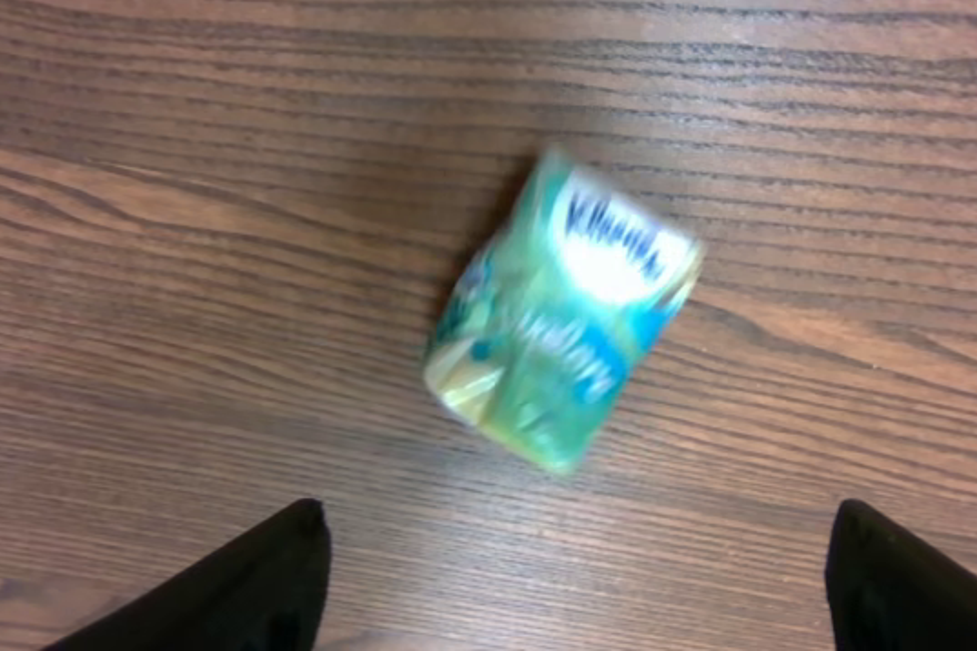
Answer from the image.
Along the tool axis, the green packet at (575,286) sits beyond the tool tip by 6.8 cm.
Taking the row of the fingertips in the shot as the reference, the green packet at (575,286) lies above it.
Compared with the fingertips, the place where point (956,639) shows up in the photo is lower.
